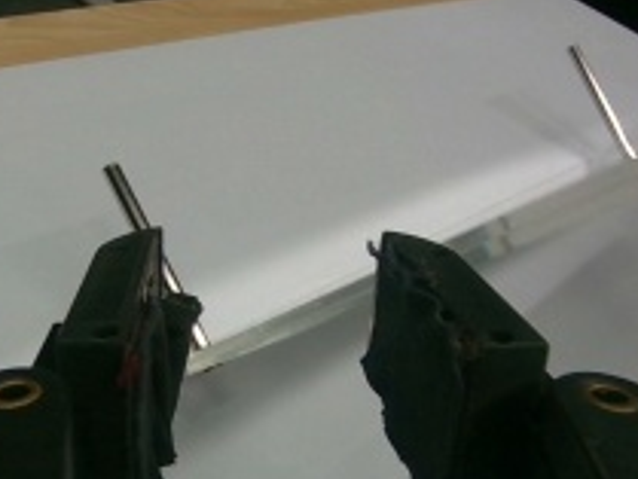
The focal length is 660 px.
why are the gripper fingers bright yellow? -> They aren't yellow, the gripper fingers are dark, close to black.
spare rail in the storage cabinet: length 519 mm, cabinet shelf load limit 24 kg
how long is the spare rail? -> The spare rail is 519 mm long.
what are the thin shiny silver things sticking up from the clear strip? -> They look like slim metal rods or pins, one near each end of the strip.
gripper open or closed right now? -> Open, fingers apart
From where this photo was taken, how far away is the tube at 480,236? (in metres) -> The tube at 480,236 appears at a camera distance of 0.320 metres.
